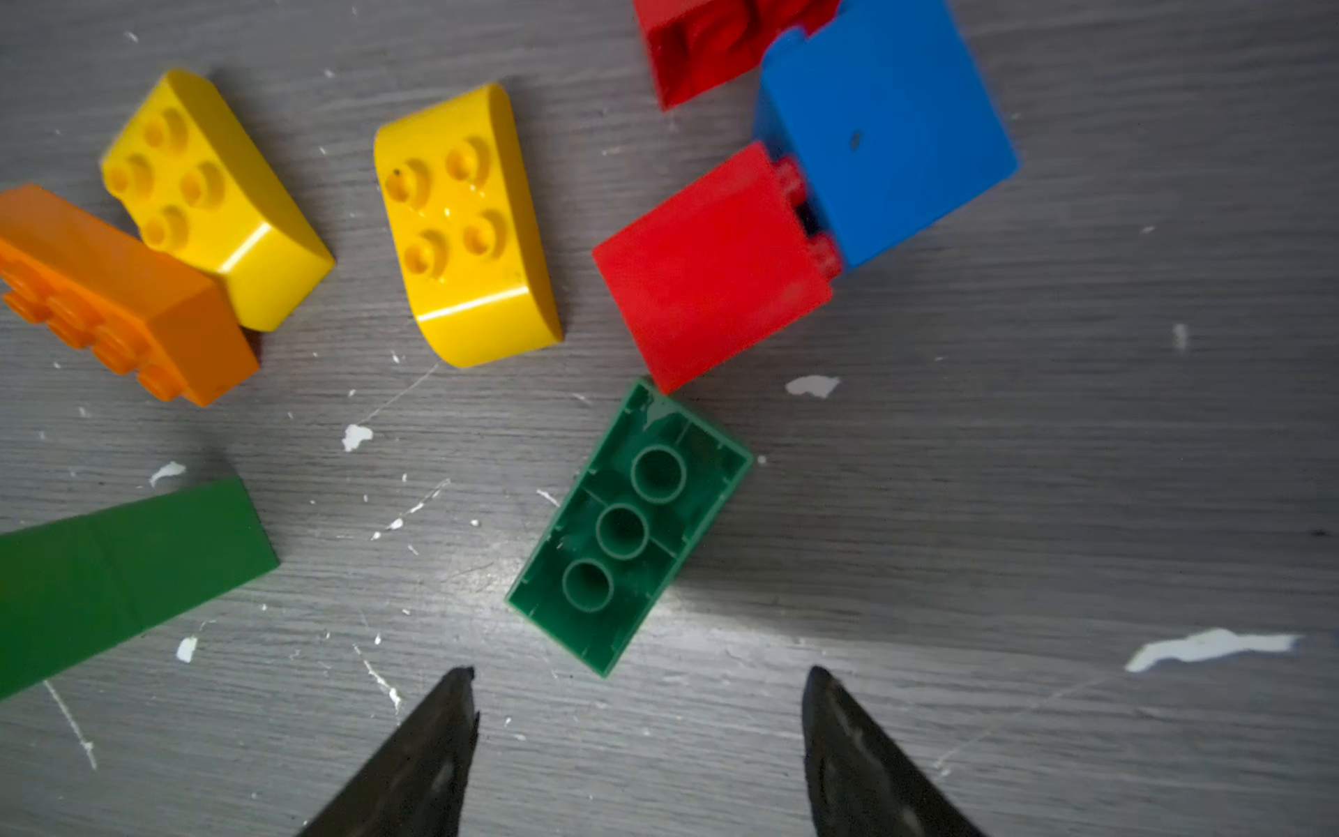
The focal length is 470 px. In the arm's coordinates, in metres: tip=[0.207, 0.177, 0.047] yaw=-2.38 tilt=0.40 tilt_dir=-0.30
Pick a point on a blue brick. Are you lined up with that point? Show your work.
Blue brick: at (876, 106)
Going straight down, the gripper lands at: (677, 594)
Offset right in the image ≈ 0.039 m
Offset up in the image ≈ 0.104 m
Image right, in the arm's axes = (cos(yaw), sin(yaw)) = (cos(-2.38), sin(-2.38)) = (-0.724, -0.690)
Image up, in the arm's axes = (-sin(yaw), cos(yaw)) = (0.690, -0.724)
Move = offset right × image right + offset up × image up = 0.039 × (-0.724, -0.690) + 0.104 × (0.690, -0.724) = (0.044, -0.102) m
Goal = tip + move = (0.207, 0.177) + (0.044, -0.102) = (0.251, 0.075) m
Distance to move = √(0.044² + (-0.102)²) = 0.111 m
Lined up (within 0.02 m)? 0.111 ≥ 0.02, so no
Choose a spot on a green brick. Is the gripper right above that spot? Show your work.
Green brick: at (667, 466)
Going straight down, the gripper lands at: (677, 594)
Offset right in the image ≈ 0.000 m
Offset up in the image ≈ 0.039 m
Image right, in the arm's axes = (cos(yaw), sin(yaw)) = (cos(-2.38), sin(-2.38)) = (-0.724, -0.690)
Image up, in the arm's axes = (-sin(yaw), cos(yaw)) = (0.690, -0.724)
Move = offset right × image right + offset up × image up = 0.000 × (-0.724, -0.690) + 0.039 × (0.690, -0.724) = (0.027, -0.028) m
Goal = tip + move = (0.207, 0.177) + (0.027, -0.028) = (0.234, 0.149) m
Distance to move = √(0.027² + (-0.028)²) = 0.039 m
Lined up (within 0.02 m)? 0.039 ≥ 0.02, so no
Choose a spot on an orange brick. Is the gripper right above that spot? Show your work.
Orange brick: at (114, 294)
Going straight down, the gripper lands at: (677, 594)
Offset right in the image ≈ -0.138 m
Offset up in the image ≈ 0.077 m
Image right, in the arm's axes = (cos(yaw), sin(yaw)) = (cos(-2.38), sin(-2.38)) = (-0.724, -0.690)
Image up, in the arm's axes = (-sin(yaw), cos(yaw)) = (0.690, -0.724)
Move = offset right × image right + offset up × image up = -0.138 × (-0.724, -0.690) + 0.077 × (0.690, -0.724) = (0.153, 0.039) m
Goal = tip + move = (0.207, 0.177) + (0.153, 0.039) = (0.360, 0.216) m
Distance to move = √(0.153² + 0.039²) = 0.158 m
Lined up (within 0.02 m)? 0.158 ≥ 0.02, so no
